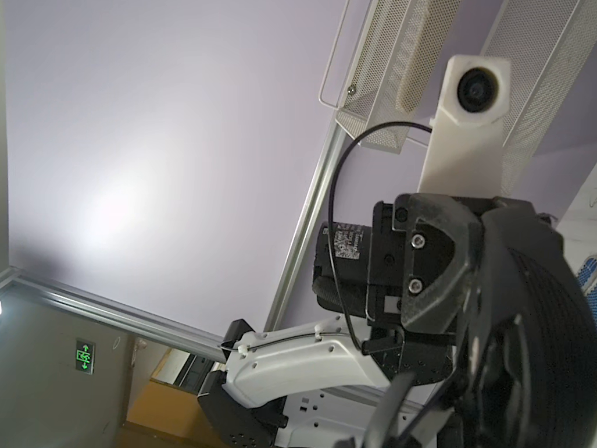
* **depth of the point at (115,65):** 28 inches.
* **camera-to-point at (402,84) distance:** 19 inches.
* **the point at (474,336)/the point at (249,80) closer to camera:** The point at (474,336).
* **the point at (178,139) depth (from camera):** 29 inches.
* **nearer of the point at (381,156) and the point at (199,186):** The point at (381,156).
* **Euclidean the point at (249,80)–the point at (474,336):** 24 inches.
